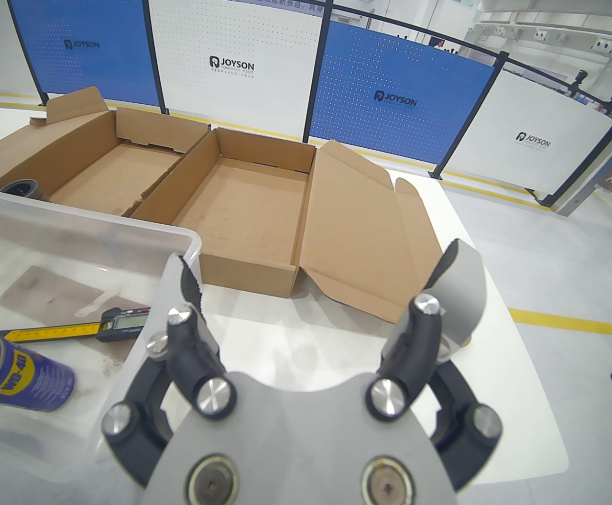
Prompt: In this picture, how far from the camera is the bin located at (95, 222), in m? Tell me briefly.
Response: That's 0.23 meters.

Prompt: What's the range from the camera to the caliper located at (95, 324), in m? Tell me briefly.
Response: Roughly 0.23 meters.

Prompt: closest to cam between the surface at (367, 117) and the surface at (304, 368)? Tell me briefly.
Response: The surface at (304, 368) is the nearer one.

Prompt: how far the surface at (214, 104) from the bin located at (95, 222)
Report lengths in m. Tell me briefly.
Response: Around 2.54 meters, point to point.

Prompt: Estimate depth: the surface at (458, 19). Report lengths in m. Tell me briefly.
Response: Approximately 2.10 meters.

